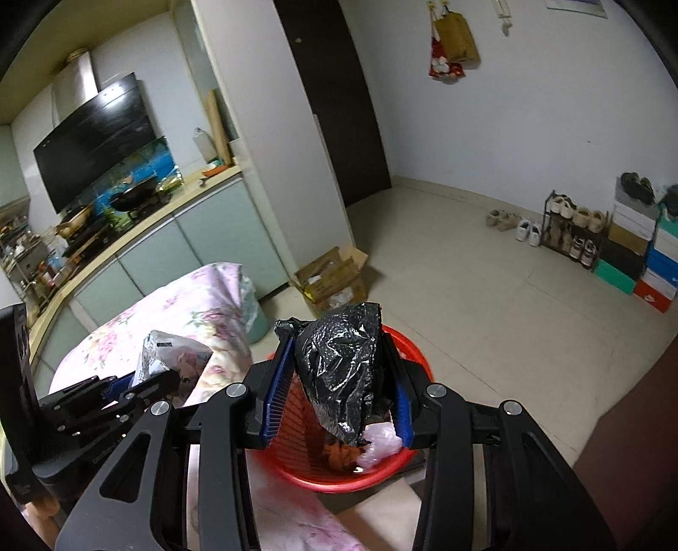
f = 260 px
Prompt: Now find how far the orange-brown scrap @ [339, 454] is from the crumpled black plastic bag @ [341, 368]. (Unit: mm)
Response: 302 mm

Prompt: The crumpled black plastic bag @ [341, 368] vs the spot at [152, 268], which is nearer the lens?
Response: the crumpled black plastic bag @ [341, 368]

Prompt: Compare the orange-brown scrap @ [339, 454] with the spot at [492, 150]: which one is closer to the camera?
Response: the orange-brown scrap @ [339, 454]

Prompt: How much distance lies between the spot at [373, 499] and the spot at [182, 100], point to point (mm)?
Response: 1950 mm

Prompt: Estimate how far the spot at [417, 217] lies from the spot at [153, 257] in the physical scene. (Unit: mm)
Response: 1662 mm

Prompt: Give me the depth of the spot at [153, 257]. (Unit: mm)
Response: 1020 mm

